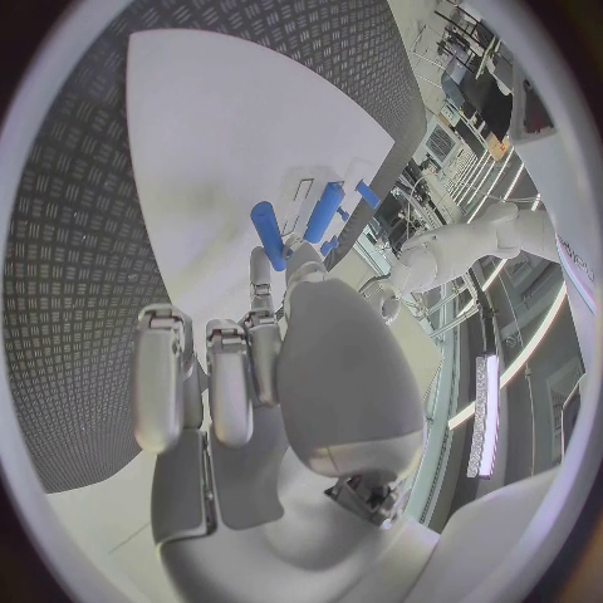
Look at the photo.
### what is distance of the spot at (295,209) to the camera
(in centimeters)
15.5

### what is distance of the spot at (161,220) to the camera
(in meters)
0.074

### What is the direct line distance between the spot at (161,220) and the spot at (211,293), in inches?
3.7

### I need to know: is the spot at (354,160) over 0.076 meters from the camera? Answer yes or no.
Yes

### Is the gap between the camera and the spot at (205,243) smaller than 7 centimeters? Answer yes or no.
No

